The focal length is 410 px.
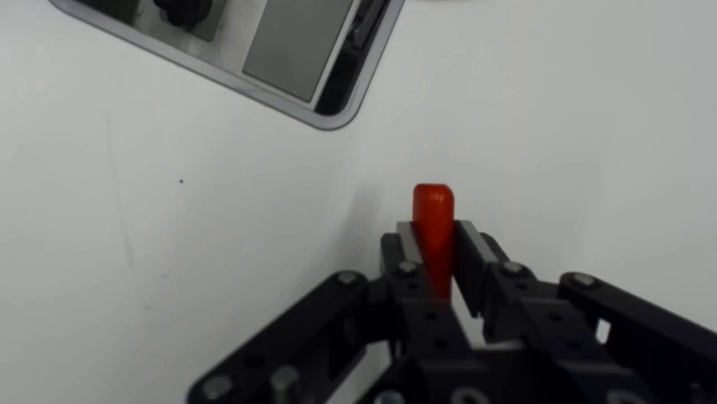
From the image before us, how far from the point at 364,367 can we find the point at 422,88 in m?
0.15

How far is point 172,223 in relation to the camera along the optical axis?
7.81 inches

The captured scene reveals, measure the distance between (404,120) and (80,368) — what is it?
0.20 metres

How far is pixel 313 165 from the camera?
213 millimetres

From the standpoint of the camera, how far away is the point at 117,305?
194 millimetres

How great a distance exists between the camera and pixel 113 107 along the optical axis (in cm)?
19.2

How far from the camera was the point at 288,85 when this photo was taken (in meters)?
0.21

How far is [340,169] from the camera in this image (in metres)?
0.21

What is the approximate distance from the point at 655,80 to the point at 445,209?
0.641ft

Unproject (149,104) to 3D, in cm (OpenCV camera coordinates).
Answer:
(-9.9, -4.6, 19.5)

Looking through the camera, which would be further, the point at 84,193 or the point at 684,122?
the point at 684,122

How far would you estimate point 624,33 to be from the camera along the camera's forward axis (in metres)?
0.25

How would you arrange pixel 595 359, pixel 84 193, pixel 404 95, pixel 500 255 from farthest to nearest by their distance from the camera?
pixel 404 95 > pixel 84 193 > pixel 500 255 > pixel 595 359

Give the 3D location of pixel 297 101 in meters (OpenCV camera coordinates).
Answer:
(-0.031, -0.051, 0.208)

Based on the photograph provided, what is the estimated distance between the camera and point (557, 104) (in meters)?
0.24

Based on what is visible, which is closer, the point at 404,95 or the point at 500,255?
the point at 500,255

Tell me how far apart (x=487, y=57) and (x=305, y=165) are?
4.70 inches

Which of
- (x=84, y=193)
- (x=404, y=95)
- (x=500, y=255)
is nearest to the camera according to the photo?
(x=500, y=255)

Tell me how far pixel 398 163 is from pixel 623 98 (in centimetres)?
14.9

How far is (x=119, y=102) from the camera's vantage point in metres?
0.19

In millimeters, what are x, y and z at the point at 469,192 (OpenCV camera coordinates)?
(62, -6, 230)

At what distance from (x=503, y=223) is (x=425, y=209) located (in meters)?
0.09

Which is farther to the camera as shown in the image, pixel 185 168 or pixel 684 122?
pixel 684 122
